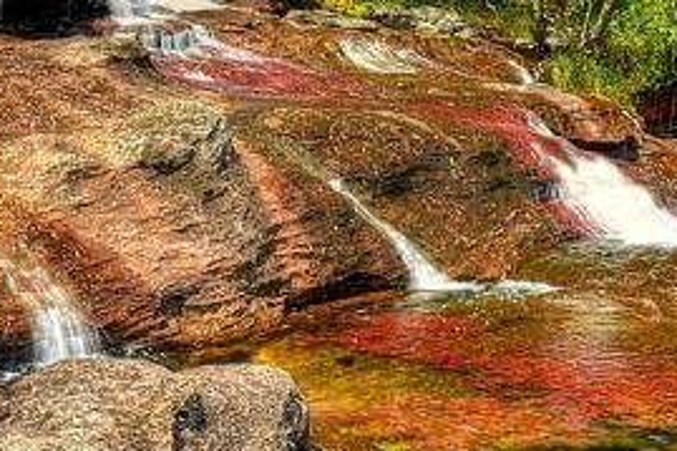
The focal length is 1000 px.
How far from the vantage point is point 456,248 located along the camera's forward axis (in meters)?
13.7

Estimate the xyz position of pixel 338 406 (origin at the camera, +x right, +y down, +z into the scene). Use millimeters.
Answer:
(20, 1630, 9294)

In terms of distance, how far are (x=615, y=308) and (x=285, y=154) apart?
485 cm

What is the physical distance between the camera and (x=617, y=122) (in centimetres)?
1855

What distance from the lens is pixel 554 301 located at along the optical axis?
12.3 m

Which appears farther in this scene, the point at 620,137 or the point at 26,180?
the point at 620,137

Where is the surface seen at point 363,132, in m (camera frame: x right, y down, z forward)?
(0.38, -1.36, 14.63)

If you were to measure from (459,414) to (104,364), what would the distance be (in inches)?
120

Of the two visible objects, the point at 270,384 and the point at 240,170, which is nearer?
the point at 270,384

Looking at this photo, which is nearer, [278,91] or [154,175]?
[154,175]

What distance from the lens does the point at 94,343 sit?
1083 centimetres

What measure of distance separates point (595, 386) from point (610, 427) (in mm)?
917

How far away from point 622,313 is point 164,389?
20.6 feet

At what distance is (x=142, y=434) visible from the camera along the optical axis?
689 cm

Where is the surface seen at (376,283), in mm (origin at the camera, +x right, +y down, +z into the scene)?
(501, 729, 12917)

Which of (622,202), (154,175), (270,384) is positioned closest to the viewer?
(270,384)

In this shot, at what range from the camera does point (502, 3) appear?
31.5 m

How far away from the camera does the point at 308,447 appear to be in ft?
25.6

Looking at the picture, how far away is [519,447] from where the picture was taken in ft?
27.3

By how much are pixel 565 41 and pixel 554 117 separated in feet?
38.0

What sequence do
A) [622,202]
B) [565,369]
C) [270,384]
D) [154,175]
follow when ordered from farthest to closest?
[622,202] → [154,175] → [565,369] → [270,384]

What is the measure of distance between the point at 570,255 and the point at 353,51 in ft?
35.2

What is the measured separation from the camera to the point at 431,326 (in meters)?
11.5
